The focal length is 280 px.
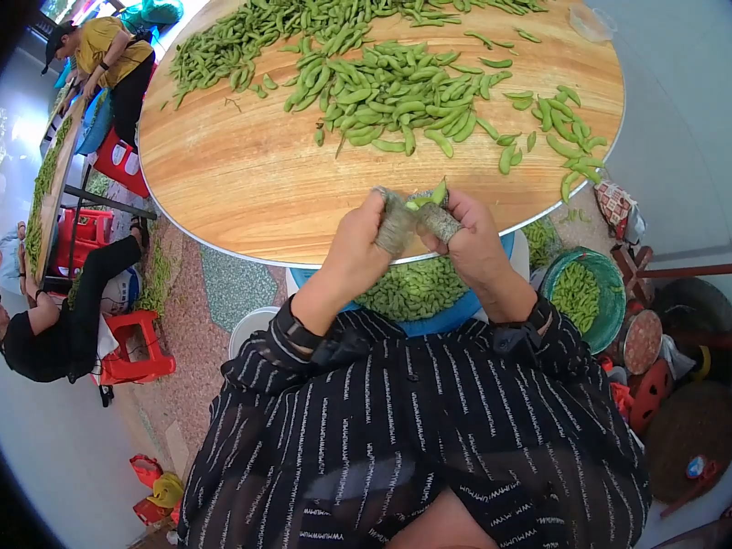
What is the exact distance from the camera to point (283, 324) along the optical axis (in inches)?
10.97

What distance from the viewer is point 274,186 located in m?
0.357

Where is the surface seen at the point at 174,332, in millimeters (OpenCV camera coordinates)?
(-1080, 335, 1284)

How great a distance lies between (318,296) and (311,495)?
0.559ft

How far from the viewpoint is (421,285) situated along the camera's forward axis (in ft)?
1.703

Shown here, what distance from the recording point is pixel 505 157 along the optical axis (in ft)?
0.975

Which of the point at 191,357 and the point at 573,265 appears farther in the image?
the point at 191,357

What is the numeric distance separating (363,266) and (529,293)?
166 mm

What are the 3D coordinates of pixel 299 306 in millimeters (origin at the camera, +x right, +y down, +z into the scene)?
(-65, 32, 266)

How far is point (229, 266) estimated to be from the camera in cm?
120.9

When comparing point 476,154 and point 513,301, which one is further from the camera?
point 476,154

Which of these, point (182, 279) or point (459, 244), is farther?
point (182, 279)

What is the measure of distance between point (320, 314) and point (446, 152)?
0.240m

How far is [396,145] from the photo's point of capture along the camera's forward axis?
32.2cm

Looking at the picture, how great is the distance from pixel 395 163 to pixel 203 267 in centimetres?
126.0

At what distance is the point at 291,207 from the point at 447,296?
32.1 cm

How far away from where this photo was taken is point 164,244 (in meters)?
1.326

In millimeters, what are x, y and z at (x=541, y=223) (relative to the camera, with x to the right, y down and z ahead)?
(715, -204, 971)

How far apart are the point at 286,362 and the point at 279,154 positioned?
273 mm

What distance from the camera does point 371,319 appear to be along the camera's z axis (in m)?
0.480

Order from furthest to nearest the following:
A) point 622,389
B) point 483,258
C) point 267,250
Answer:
1. point 622,389
2. point 267,250
3. point 483,258

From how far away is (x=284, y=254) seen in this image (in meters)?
0.350

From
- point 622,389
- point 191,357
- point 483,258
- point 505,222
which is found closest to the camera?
point 483,258
